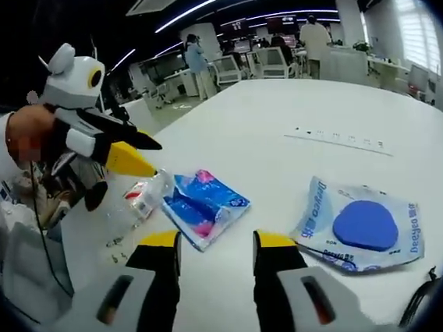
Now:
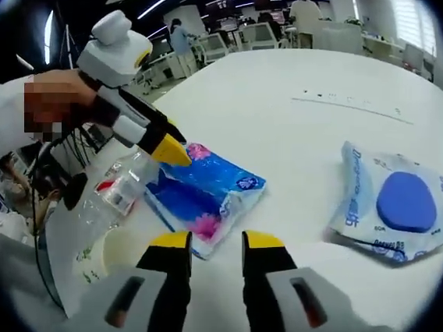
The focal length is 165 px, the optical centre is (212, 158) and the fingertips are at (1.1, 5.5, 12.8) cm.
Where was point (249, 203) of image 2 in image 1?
[236, 216]
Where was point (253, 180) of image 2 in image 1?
[241, 200]
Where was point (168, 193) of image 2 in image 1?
[179, 204]
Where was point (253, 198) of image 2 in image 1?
[239, 212]
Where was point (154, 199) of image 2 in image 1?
[168, 208]
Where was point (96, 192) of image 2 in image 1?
[124, 199]
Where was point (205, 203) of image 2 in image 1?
[206, 213]
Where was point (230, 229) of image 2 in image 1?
[221, 231]
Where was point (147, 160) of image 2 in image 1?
[165, 179]
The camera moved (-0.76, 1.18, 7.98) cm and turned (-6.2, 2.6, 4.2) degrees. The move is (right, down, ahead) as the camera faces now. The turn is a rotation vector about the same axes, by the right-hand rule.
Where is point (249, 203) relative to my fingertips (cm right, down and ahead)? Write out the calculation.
Same point in image 1: (236, 216)
Lens distortion: small
Corrected for the turn = (236, 216) rotated by (6.2, -2.6, -4.2) degrees = (231, 195)
Disparity in x = 231 - 249 = -18 px
Pixels from centre = 231 - 212 = 19 px
Depth = (focal length * move right - pixels from centre * move ahead) / disparity = (165 * (-0.76) - 19 * 7.98) / (-18) = (-125.4 - 151.62) / (-18) = -277.02 / (-18) = 15.4 cm
Right of the camera ~ 3.7 cm
Down from the camera ~ 4.5 cm
From the fingertips = (right, down, depth) - fingertips = (3.7, 4.5, 15.4) - (1.1, 5.5, 12.8) = (2.6, -1.0, 2.6) cm
If I closed now, would that point be between the fingertips? no
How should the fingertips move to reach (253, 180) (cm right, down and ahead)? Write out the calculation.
Same point in image 1: (241, 200)
Lens distortion: small
Corrected for the turn = (241, 200) rotated by (6.2, -2.6, -4.2) degrees = (235, 179)
Disparity in x = 235 - 253 = -18 px
Pixels from centre = 235 - 212 = 23 px
Depth = (focal length * move right - pixels from centre * move ahead) / disparity = (165 * (-0.76) - 23 * 7.98) / (-18) = (-125.4 - 183.54) / (-18) = -308.94 / (-18) = 17.2 cm
Right of the camera ~ 4.4 cm
Down from the camera ~ 2.4 cm
From the fingertips = (right, down, depth) - fingertips = (4.4, 2.4, 17.2) - (1.1, 5.5, 12.8) = (3.3, -3.1, 4.4) cm
If I closed now, would that point be between the fingertips? no
